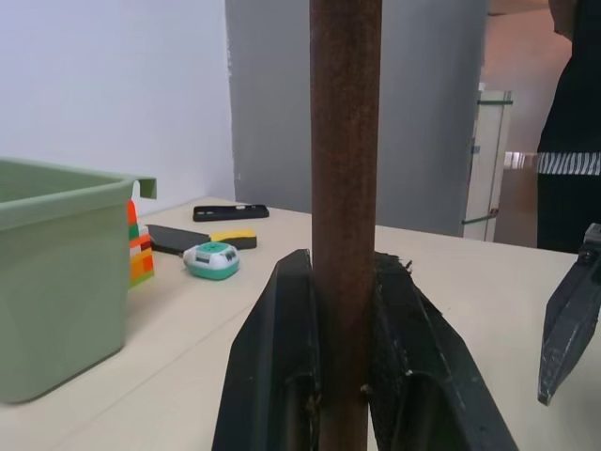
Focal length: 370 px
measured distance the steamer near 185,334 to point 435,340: Steamer not visible
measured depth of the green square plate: No green square plate in view
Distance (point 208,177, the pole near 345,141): 778 millimeters
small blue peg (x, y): No small blue peg in this image
